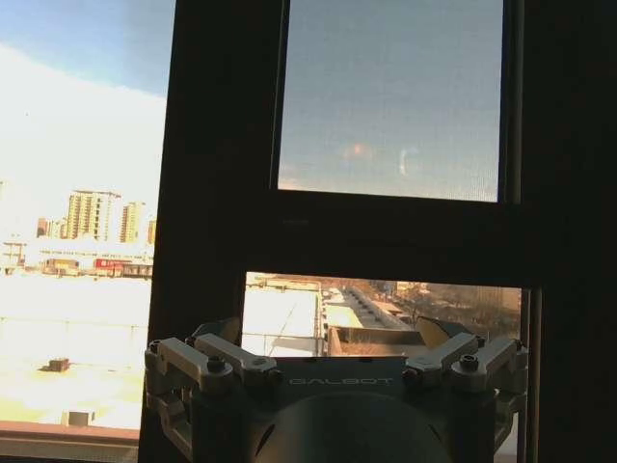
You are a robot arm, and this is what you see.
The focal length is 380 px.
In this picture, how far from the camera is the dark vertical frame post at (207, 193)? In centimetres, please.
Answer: The dark vertical frame post at (207, 193) lies at roughly 31.1 centimetres from the camera.
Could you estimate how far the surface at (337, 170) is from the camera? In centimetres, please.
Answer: The depth of the surface at (337, 170) is 30.7 centimetres.
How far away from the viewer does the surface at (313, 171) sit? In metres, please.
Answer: The distance between the lens and the surface at (313, 171) is 0.305 metres.
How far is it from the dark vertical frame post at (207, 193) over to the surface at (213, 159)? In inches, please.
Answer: distance from the dark vertical frame post at (207, 193) to the surface at (213, 159) is roughly 1.1 inches
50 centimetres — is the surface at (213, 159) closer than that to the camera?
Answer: Yes
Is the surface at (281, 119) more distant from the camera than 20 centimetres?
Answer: Yes
